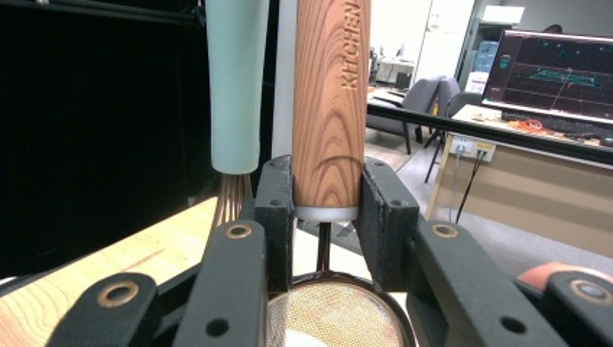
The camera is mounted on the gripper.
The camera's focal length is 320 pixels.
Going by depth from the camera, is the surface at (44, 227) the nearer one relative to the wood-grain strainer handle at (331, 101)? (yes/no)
no
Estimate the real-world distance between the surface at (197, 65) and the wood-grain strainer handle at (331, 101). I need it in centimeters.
around 135.6 cm
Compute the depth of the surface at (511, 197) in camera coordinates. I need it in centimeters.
around 135.7 cm
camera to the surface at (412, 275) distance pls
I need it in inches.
around 3.0 in
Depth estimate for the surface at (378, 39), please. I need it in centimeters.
around 453.9 cm
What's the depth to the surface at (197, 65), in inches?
around 51.0 in
